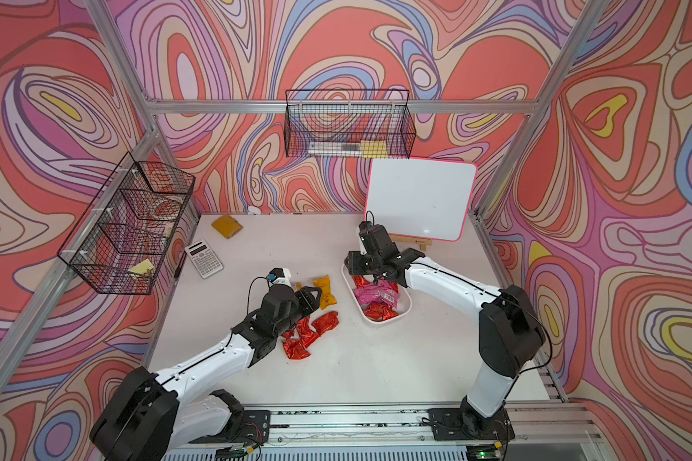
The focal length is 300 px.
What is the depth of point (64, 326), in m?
0.646
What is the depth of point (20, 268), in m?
0.547
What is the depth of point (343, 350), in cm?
88.0
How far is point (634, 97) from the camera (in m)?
0.639
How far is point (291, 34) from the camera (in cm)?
79.4
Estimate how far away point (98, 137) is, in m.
0.741
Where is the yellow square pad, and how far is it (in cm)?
(228, 226), 118.0 cm
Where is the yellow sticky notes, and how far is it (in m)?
(371, 149), 0.836 m
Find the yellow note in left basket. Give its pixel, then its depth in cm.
(144, 267), 72.6 cm
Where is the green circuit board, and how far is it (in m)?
(233, 455), 0.715 m
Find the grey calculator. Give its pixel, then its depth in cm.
(202, 257), 106.8 cm
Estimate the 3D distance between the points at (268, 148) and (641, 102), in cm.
95.9
